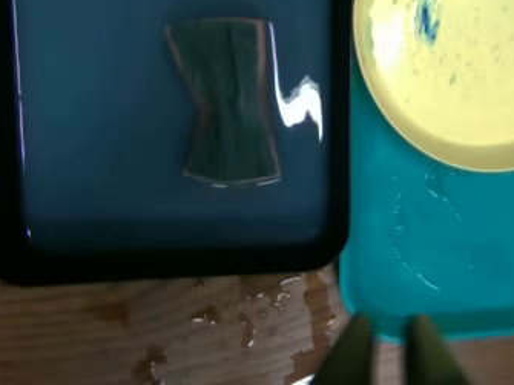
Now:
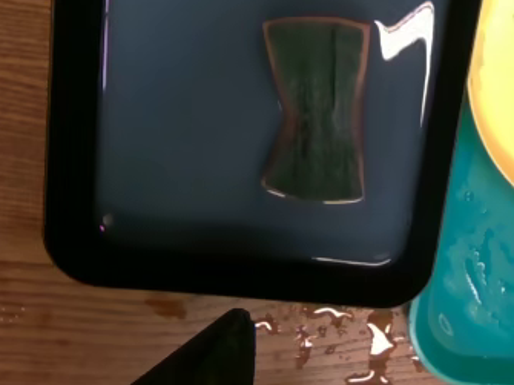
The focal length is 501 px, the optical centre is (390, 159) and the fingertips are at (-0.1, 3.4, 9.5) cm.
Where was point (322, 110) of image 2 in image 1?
[228, 98]
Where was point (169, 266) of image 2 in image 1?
[103, 266]
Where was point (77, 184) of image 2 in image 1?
[3, 197]
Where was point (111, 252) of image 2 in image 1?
[42, 257]
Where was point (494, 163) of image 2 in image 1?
[397, 130]
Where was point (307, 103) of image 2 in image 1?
[214, 92]
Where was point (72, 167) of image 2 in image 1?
out of view
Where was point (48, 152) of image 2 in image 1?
out of view
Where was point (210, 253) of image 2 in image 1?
[143, 250]
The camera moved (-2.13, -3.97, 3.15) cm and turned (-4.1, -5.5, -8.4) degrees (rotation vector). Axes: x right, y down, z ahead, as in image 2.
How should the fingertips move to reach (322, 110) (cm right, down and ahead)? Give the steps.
Same point in image 1: (228, 98)
Lens distortion: small
Without the rotation = (228, 98) rotated by (4.1, 5.5, 8.4) degrees = (291, 44)
Parallax in y = 44 - 110 = -66 px
Pixels from centre = 44 - 159 = -115 px
Depth = (focal length * move down - pixels from centre * move ahead) / parallax = (501 * (-3.97) - (-115) * 3.15) / (-66) = (-1988.97 - (-362.25)) / (-66) = -1626.72 / (-66) = 24.6 cm
Right of the camera = (x - centre x) * depth / focal length = (322 - 390) * 24.6 / 501 = -3.3 cm
Down from the camera = (y - centre y) * depth / focal length = (110 - 159) * 24.6 / 501 = -2.4 cm
Offset = (right, down, depth) - fingertips = (-3.3, -2.4, 24.6) - (-0.1, 3.4, 9.5) = (-3.2, -5.8, 15.1) cm
If I closed now, would that point be between the fingertips? no
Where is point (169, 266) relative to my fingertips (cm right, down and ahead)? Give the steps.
Same point in image 1: (103, 266)
Lens distortion: small
Without the rotation = (103, 266) rotated by (4.1, 5.5, 8.4) degrees = (157, 188)
Parallax in y = 188 - 266 = -78 px
Pixels from centre = 188 - 159 = 29 px
Depth = (focal length * move down - pixels from centre * move ahead) / parallax = (501 * (-3.97) - 29 * 3.15) / (-78) = (-1988.97 - 91.35) / (-78) = -2080.32 / (-78) = 26.7 cm
Right of the camera ~ -11.9 cm
Down from the camera ~ 5.8 cm
Offset = (right, down, depth) - fingertips = (-11.9, 5.8, 26.7) - (-0.1, 3.4, 9.5) = (-11.8, 2.4, 17.2) cm
If I closed now, would that point be between the fingertips? no
